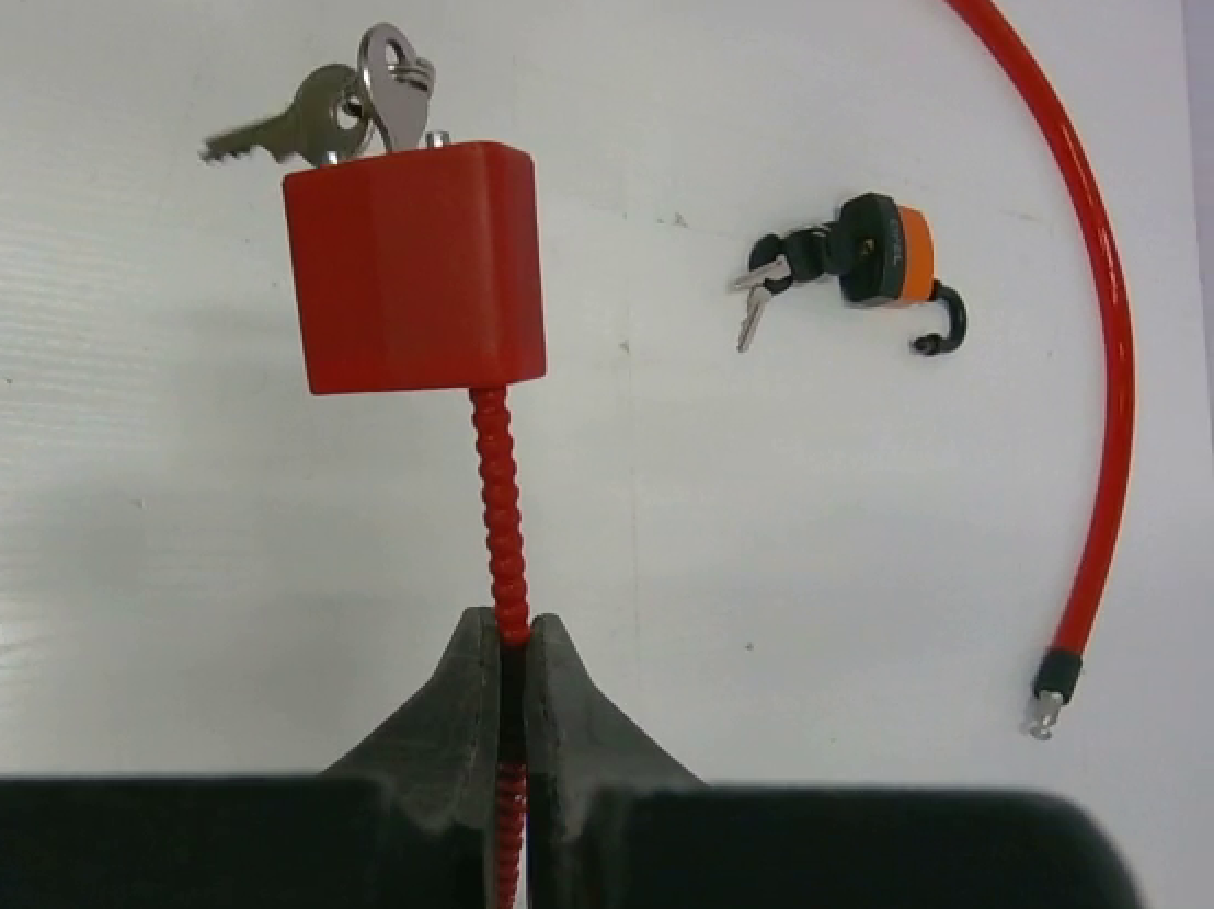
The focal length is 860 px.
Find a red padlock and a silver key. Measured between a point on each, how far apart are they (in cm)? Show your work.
Red padlock: pixel (413, 244), depth ≈ 10.8 cm
Silver key: pixel (310, 130), depth ≈ 11.4 cm
Offset in the image plane ≈ 2.2 cm
Depth offset = 11.4 - 10.8 = 0.6 cm
Straight-line distance = √(offset in the image plane² + depth offset²) = √(2.2² + 0.6²) = 2.3 cm
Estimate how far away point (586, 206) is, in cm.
32.0
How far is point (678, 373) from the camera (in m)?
0.336
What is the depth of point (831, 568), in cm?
37.0
